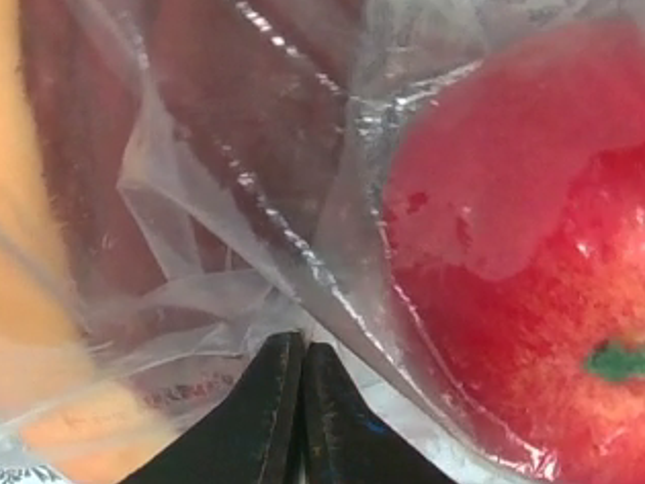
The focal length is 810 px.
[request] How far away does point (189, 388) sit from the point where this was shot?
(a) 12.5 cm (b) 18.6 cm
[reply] (b) 18.6 cm
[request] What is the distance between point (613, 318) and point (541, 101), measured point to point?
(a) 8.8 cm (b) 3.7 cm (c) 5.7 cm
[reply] (b) 3.7 cm
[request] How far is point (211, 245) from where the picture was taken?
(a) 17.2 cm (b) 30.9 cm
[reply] (a) 17.2 cm
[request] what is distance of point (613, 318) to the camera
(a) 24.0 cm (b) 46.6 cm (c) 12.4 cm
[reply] (c) 12.4 cm
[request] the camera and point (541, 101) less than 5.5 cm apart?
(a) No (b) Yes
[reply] (a) No
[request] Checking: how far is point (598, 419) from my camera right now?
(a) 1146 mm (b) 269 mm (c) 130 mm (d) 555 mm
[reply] (c) 130 mm
